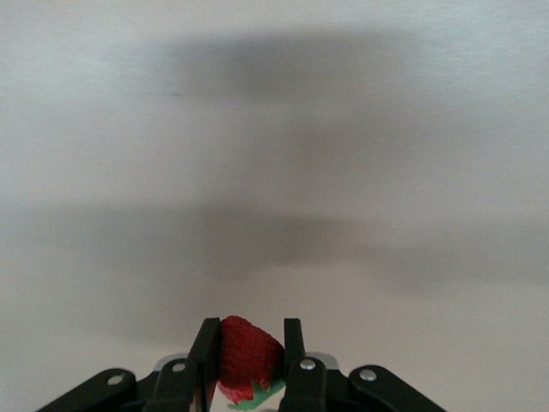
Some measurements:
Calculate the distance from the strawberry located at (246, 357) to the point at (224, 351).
0.4 inches.

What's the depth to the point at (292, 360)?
4.7 inches.

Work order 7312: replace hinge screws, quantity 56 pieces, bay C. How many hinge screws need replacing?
The work order calls for 56 hinge screws.

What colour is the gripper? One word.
Black

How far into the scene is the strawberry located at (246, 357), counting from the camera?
5.7 inches.

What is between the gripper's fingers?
A strawberry

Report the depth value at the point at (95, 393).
4.0 inches.

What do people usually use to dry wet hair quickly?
A hair dryer

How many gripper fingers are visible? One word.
Two

